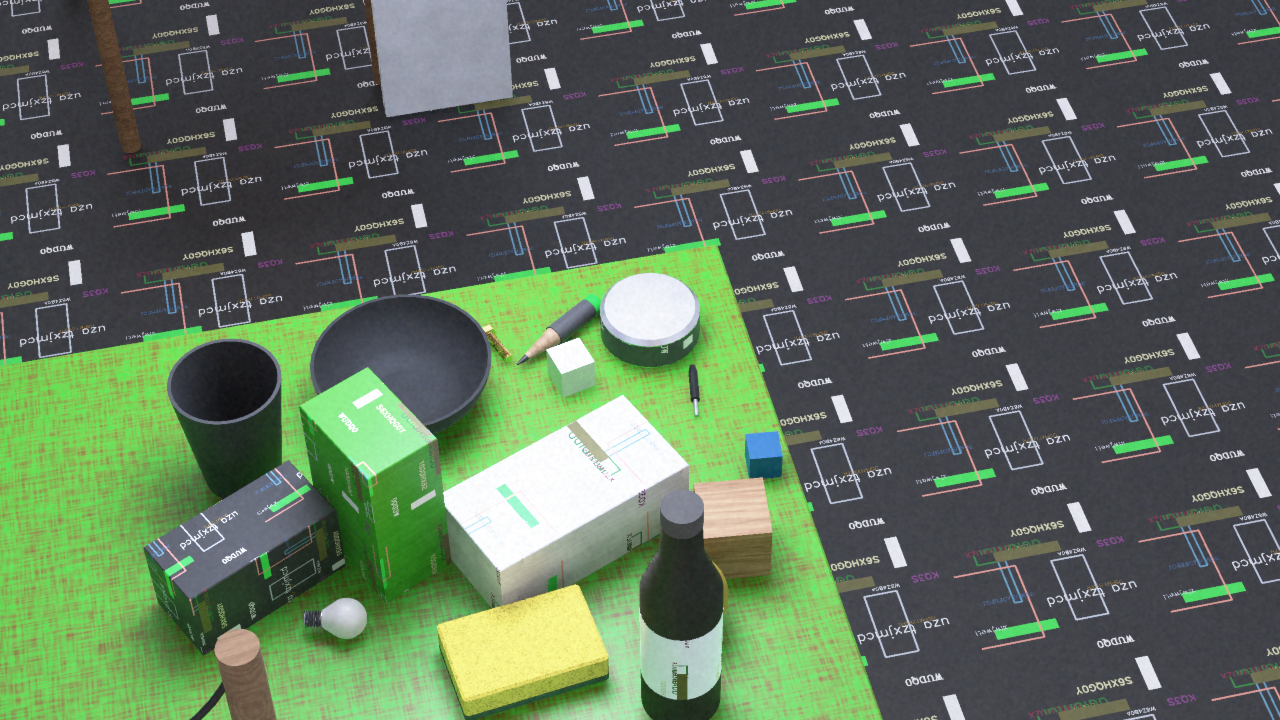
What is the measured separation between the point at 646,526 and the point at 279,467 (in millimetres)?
291

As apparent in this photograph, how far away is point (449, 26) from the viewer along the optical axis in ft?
11.005

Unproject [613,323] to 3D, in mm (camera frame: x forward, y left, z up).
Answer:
(1999, 22, 31)

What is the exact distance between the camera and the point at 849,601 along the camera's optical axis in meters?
2.877

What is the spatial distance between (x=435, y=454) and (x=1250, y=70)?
6.863 ft

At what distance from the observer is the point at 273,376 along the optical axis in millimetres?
1882

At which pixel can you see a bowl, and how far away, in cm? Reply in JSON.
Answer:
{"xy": [409, 354], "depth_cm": 201.5}

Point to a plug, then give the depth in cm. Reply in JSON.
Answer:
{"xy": [694, 388], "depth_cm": 198.6}

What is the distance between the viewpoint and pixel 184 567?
1787 millimetres

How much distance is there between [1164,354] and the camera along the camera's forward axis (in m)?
3.138

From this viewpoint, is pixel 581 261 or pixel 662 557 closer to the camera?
pixel 662 557

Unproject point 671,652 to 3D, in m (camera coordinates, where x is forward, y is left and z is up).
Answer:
(1.699, -0.023, -0.209)

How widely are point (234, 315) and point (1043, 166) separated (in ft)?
3.785

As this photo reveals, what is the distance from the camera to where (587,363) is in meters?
1.976

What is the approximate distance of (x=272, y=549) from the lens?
179.8 centimetres

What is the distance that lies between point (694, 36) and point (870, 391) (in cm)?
74.0

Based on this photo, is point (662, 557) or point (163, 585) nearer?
point (662, 557)

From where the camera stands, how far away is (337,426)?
69.70 inches

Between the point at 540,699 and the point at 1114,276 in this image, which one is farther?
the point at 1114,276
